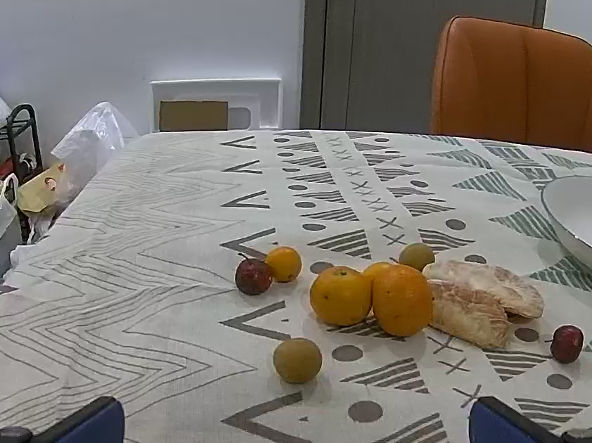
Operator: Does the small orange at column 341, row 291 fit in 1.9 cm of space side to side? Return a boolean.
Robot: false
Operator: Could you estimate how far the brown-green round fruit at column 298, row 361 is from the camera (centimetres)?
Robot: 27.7 cm
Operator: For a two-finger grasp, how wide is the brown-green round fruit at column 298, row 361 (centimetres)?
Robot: 2.6 cm
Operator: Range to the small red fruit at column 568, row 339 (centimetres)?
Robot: 29.6 cm
